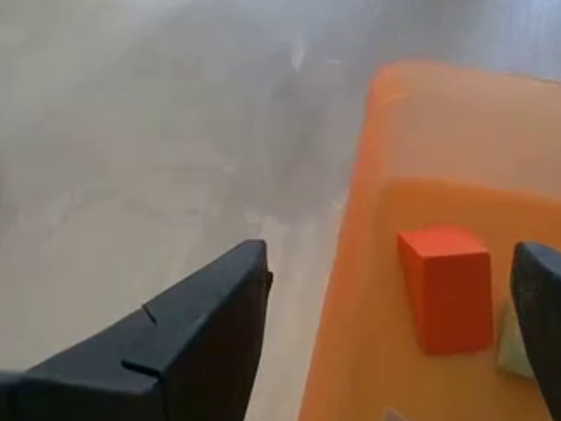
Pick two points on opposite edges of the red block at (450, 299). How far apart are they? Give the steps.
Real size ~ 5.3 cm
Opposite edges: (440, 228), (458, 350)
Size in the image = sqrt((458 - 440)**2 + (350 - 228)**2) = 123 px
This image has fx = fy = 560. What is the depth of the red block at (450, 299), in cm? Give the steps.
Depth = focal length * real size / size in the image = 560 * 5.3 / 123 = 24.1 cm
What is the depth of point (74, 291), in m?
0.246
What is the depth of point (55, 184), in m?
0.279
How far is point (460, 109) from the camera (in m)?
0.259
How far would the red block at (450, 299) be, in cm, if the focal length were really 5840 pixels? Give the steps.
Depth = focal length * real size / size in the image = 5840 * 5.3 / 123 = 251.6 cm
